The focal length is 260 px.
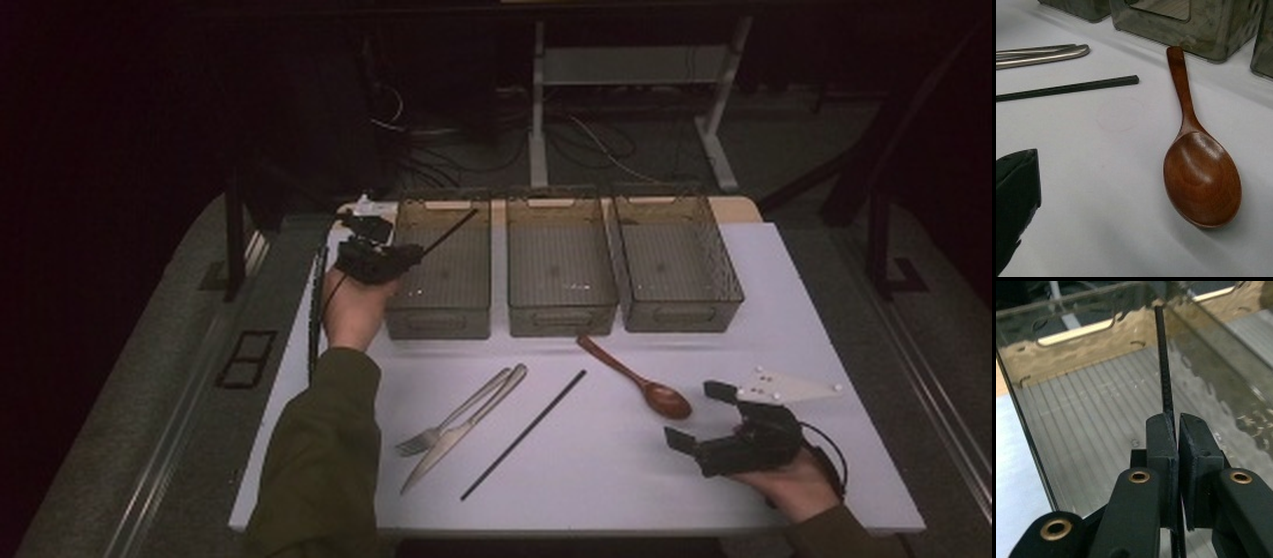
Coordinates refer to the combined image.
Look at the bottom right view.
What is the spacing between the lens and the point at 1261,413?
186 millimetres

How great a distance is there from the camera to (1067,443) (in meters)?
0.24

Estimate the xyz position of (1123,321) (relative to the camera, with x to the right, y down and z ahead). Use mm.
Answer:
(-12, -109, 289)

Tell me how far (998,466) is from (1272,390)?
9.37 inches

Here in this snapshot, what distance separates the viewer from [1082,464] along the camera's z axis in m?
0.23

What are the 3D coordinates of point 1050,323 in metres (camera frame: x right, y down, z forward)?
(-0.081, -0.093, 0.258)

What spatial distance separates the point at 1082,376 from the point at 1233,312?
23.6cm

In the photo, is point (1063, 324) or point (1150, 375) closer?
point (1063, 324)

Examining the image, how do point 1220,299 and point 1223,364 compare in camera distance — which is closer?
point 1223,364

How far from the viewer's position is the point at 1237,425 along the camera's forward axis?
215 millimetres

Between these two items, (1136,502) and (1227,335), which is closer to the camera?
(1136,502)

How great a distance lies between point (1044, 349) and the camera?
0.27m

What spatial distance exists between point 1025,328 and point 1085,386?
7.8 centimetres

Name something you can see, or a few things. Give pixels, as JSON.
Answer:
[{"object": "thin black chopstick", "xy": [1164, 365]}]

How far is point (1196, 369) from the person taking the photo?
0.782ft

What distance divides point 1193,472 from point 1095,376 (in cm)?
23.3

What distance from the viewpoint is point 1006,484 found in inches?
8.79

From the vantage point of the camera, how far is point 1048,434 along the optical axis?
0.25m
